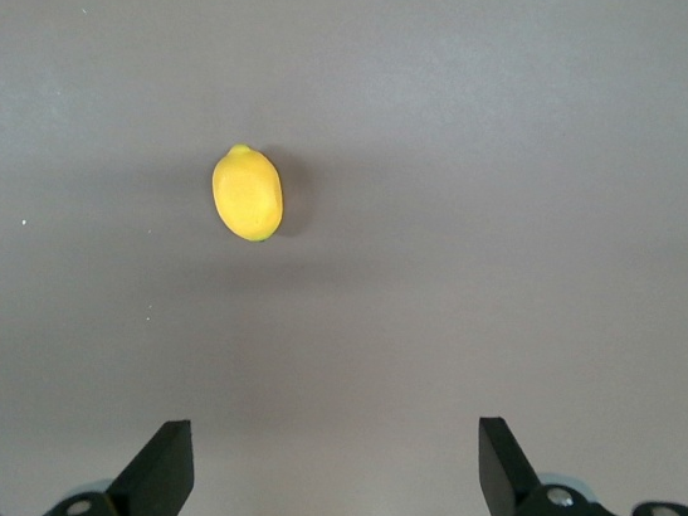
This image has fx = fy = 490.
(1) Which has the lower depth value, pixel (444, 424) or pixel (532, 174)?
Solution: Pixel (532, 174).
(2) I'd like the distance from the camera to pixel (609, 215). No need to be exact. Write numbers in words.
Solution: Forty-eight centimetres.
(3) Let me know the depth of pixel (259, 470). No need to be exact. Write numbers in words.
Solution: Fifty-eight centimetres.
(4) What's the camera's distance to pixel (355, 215)? No need to be exact. Write numbers in words.
Solution: Fifty centimetres.
(5) Please tell me the depth of pixel (49, 19) as seen from the camera. No need to be exact. Write numbers in words.
Solution: Forty-seven centimetres.
